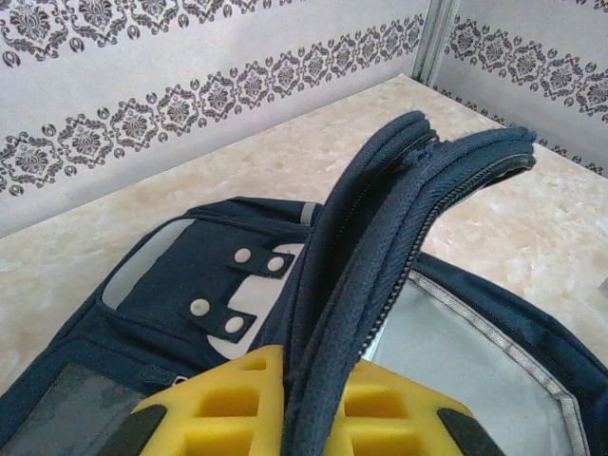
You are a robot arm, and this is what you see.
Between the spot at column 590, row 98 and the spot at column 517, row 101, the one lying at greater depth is the spot at column 517, row 101.
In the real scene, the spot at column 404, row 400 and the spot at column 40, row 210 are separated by 20 in, point to point.
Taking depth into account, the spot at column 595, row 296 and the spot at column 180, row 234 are 17 in apart.
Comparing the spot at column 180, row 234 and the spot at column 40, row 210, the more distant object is the spot at column 40, row 210.
